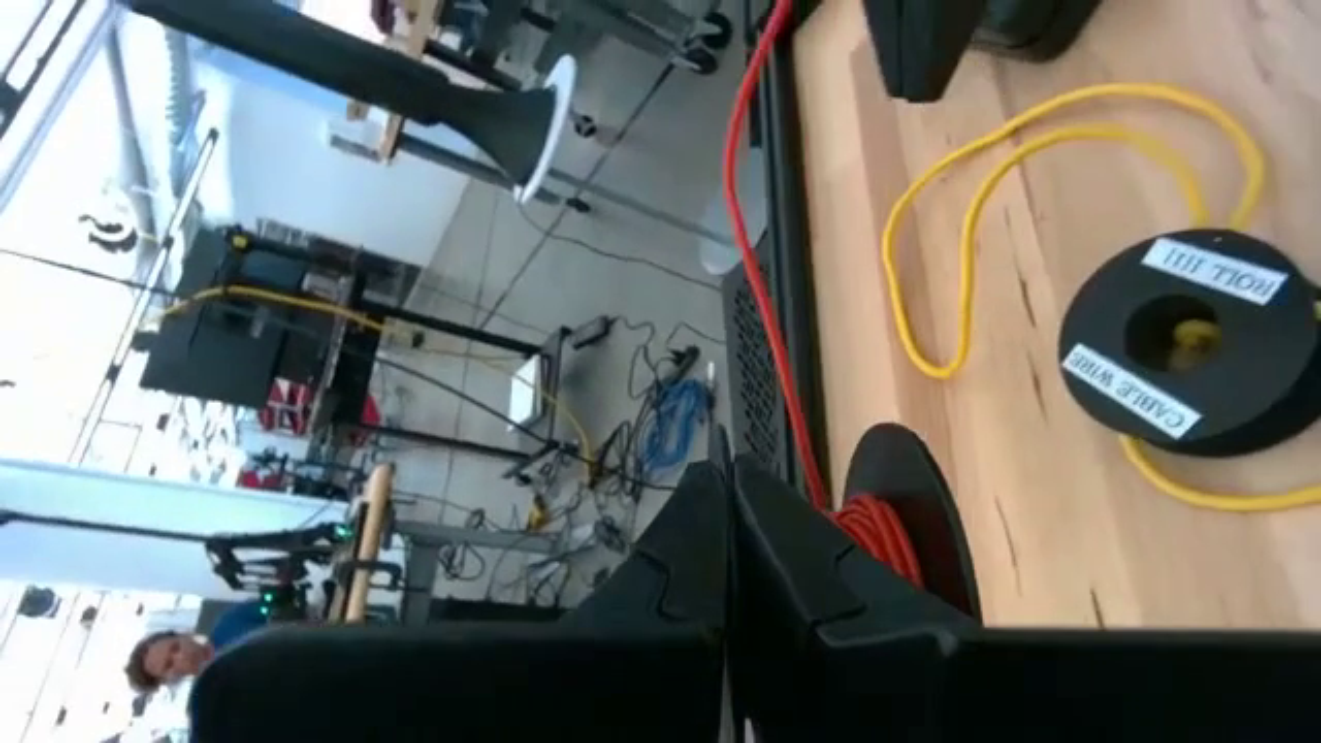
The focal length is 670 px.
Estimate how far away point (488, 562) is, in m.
2.520
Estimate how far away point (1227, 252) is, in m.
0.195
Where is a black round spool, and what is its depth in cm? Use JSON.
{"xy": [1249, 384], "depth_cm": 18.4}
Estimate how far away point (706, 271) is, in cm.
207.5
